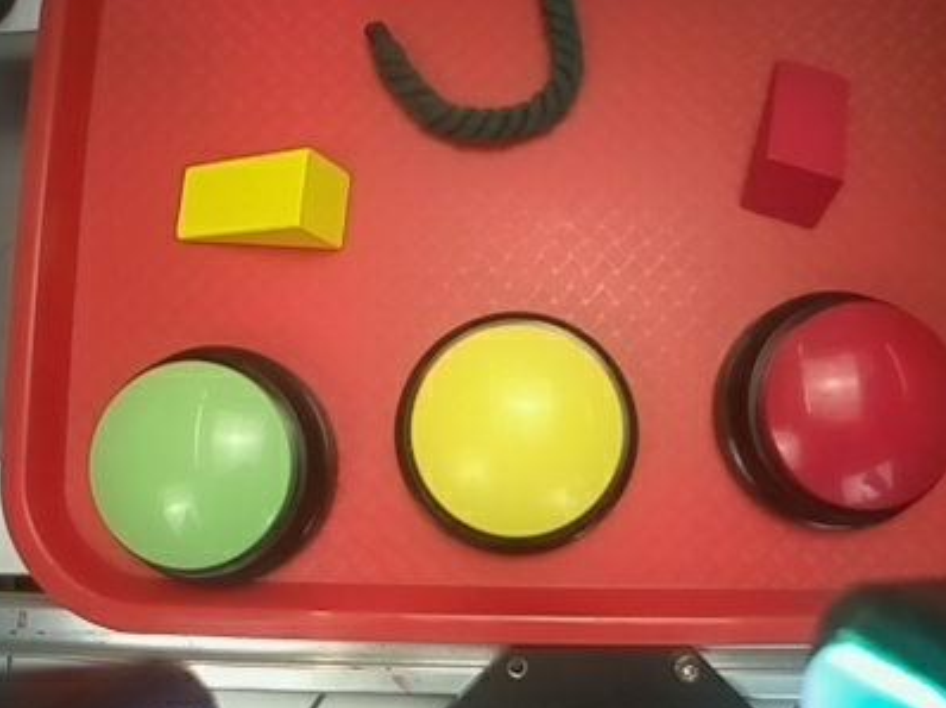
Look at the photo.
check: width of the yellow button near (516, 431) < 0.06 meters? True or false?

false

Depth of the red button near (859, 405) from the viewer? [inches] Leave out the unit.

10.5

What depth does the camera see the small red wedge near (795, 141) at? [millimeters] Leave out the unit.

287

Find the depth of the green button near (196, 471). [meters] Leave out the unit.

0.256

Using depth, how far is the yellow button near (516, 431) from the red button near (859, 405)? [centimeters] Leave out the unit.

11.8

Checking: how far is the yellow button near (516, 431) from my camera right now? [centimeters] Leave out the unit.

26.0

